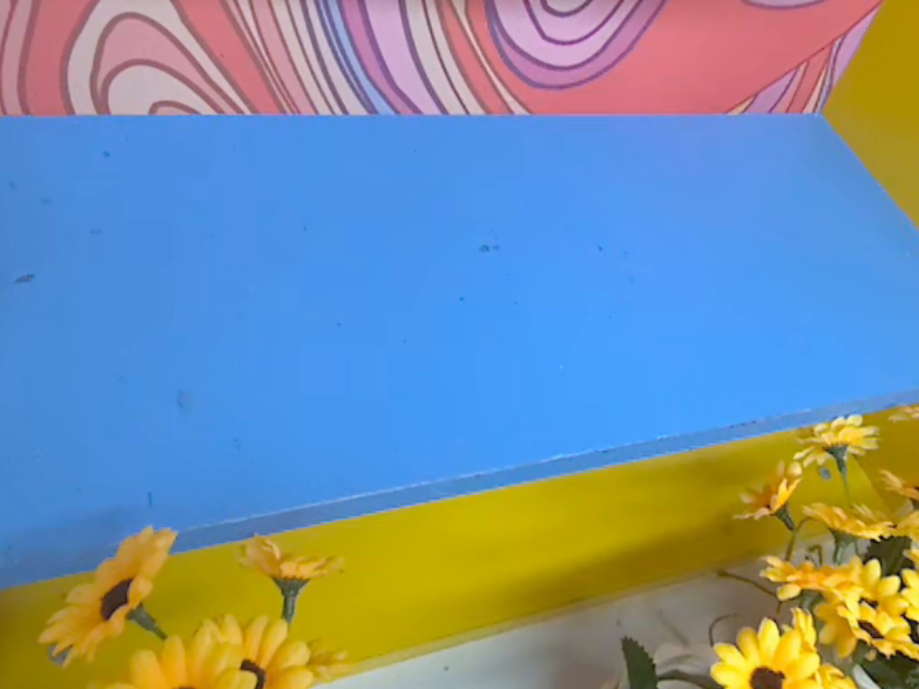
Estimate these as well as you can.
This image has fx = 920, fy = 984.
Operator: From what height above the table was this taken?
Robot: 41.5 centimetres
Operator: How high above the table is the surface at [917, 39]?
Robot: 21.1 centimetres
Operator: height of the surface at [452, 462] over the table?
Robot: 14.4 centimetres
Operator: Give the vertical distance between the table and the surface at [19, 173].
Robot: 14.4 centimetres
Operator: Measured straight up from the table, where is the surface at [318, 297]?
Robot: 14.4 centimetres
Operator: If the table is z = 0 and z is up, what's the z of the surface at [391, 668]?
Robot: 0.0 centimetres
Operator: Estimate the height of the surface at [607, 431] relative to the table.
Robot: 14.4 centimetres
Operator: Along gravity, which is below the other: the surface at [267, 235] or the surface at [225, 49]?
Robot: The surface at [225, 49]
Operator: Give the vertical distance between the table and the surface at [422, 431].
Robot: 14.4 centimetres
